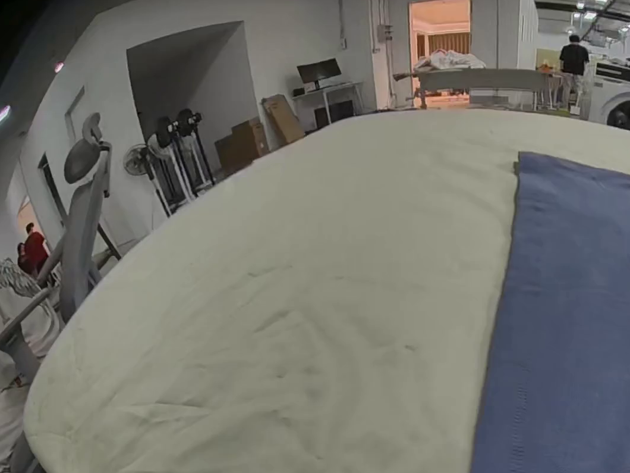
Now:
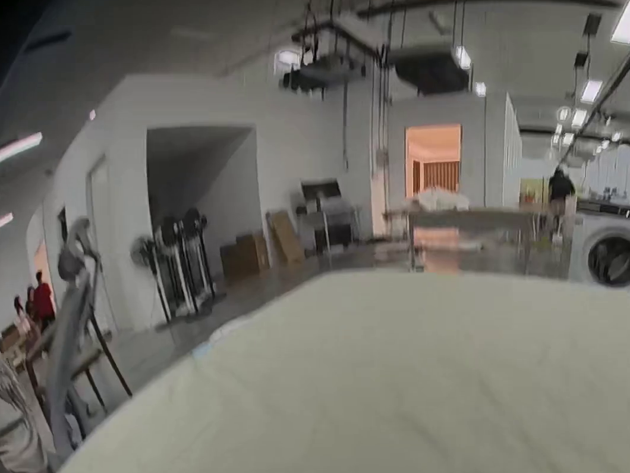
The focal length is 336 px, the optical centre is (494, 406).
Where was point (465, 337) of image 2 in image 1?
[491, 133]
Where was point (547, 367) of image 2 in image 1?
[565, 149]
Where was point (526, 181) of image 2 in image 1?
[543, 53]
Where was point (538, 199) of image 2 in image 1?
[557, 69]
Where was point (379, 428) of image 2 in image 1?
[424, 166]
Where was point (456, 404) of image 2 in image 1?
[488, 157]
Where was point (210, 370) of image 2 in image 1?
[250, 175]
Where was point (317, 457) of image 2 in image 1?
[370, 180]
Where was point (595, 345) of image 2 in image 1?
[609, 147]
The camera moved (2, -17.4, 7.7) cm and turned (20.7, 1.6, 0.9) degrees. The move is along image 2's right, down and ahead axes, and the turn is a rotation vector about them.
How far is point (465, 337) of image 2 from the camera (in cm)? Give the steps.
Same point in image 1: (491, 133)
Lens distortion: too large to triangulate
Depth ≈ 52.9 cm
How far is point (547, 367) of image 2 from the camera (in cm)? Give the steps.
Same point in image 1: (565, 149)
Lens distortion: too large to triangulate
Depth ≈ 46.1 cm
